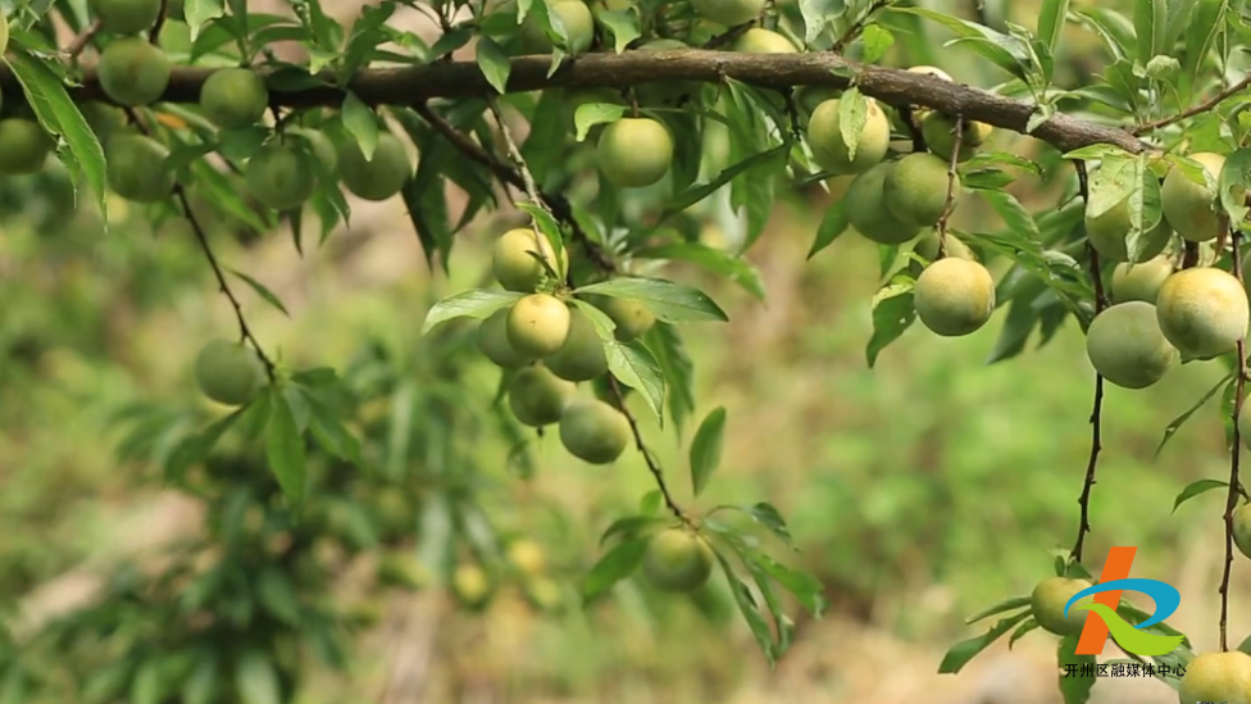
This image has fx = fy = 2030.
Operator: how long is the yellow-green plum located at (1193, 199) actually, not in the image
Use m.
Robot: At full length, the yellow-green plum located at (1193, 199) measures close to 0.036 metres.
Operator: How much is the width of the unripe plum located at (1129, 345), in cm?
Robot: The physical width of the unripe plum located at (1129, 345) comes out to 3.9 centimetres.
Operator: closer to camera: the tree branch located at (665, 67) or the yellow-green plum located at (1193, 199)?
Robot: Of the tree branch located at (665, 67) and the yellow-green plum located at (1193, 199), nearest the camera position is the yellow-green plum.
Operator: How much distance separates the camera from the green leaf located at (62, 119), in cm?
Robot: The green leaf located at (62, 119) has a depth from the camera of 91.0 centimetres.
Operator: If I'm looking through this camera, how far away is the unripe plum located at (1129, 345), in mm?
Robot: The unripe plum located at (1129, 345) appears at a camera distance of 885 millimetres.
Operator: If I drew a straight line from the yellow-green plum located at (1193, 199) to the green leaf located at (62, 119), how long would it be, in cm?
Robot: Measured point to point, the yellow-green plum located at (1193, 199) and the green leaf located at (62, 119) are 49.2 centimetres apart.
